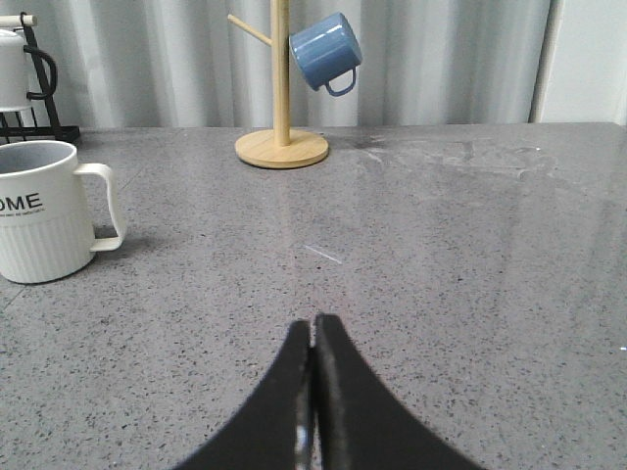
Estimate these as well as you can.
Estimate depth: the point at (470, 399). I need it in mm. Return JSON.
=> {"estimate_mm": 281}
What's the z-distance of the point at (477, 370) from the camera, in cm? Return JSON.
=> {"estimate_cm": 30.1}
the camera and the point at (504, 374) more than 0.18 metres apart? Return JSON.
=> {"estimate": true}
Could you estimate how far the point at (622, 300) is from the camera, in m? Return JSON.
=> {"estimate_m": 0.363}
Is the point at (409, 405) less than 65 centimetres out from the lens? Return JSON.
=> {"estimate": true}
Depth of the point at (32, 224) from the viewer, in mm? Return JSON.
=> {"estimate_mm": 369}
